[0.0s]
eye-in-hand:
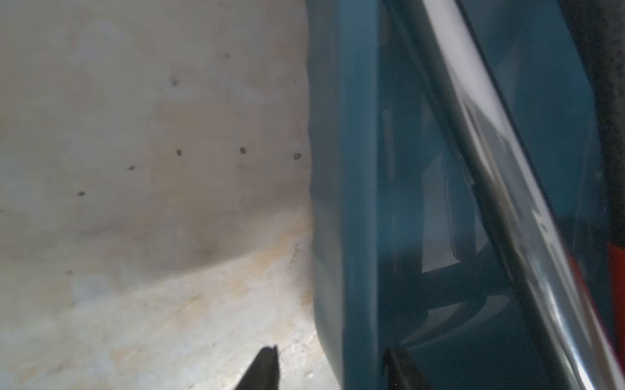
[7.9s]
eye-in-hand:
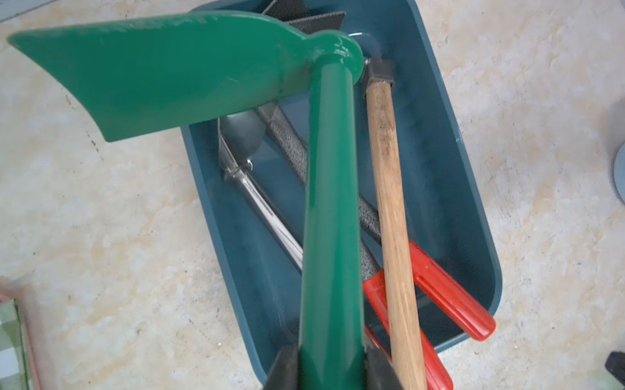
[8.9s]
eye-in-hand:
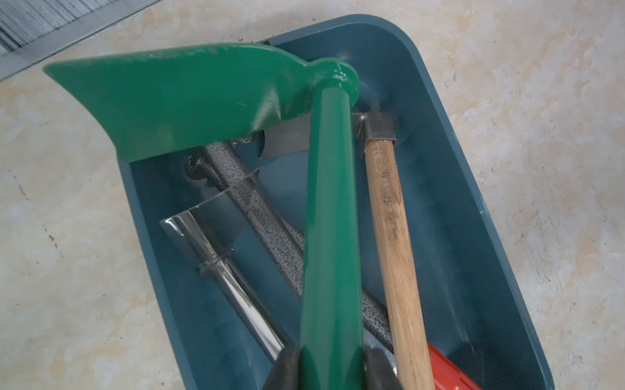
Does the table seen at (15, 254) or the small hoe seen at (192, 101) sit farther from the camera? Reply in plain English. Depth comparison of the table seen at (15, 254) and the small hoe seen at (192, 101): the farther is the table.
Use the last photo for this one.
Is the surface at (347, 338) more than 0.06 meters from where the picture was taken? Yes
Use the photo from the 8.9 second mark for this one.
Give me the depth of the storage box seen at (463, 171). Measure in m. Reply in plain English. In camera coordinates, the storage box seen at (463, 171) has a depth of 0.218 meters.
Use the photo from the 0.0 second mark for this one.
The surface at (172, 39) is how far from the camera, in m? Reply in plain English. Looking through the camera, the surface at (172, 39) is about 0.098 meters away.
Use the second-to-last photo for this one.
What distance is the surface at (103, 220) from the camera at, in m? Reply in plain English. The scene depth at the surface at (103, 220) is 0.309 meters.
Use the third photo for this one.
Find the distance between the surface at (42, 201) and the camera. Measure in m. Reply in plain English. Seen from the camera, the surface at (42, 201) lies at a depth of 0.274 meters.
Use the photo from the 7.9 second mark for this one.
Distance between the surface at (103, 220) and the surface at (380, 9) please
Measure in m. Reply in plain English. The surface at (380, 9) lies at a distance from the surface at (103, 220) of about 0.364 meters.
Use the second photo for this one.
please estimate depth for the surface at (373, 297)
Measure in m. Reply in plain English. The range from the camera to the surface at (373, 297) is 0.240 meters.
